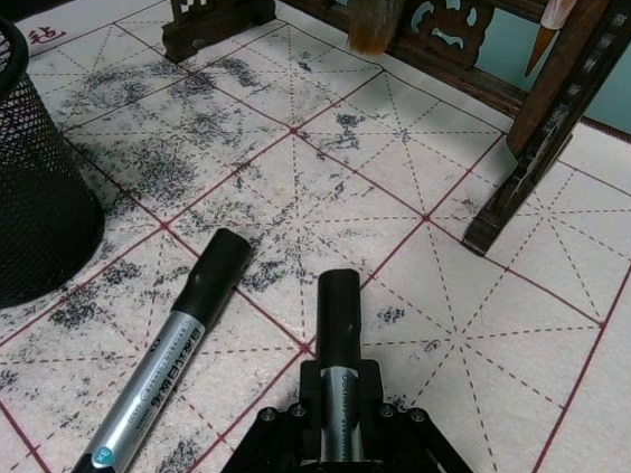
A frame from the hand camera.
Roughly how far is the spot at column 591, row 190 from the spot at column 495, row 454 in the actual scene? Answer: 17.0 cm
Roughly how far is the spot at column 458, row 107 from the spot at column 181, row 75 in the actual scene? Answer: 19.4 cm
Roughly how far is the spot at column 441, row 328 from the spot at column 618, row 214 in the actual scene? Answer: 13.4 cm
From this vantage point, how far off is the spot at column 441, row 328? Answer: 20.4 cm
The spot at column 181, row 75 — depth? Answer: 30.9 cm
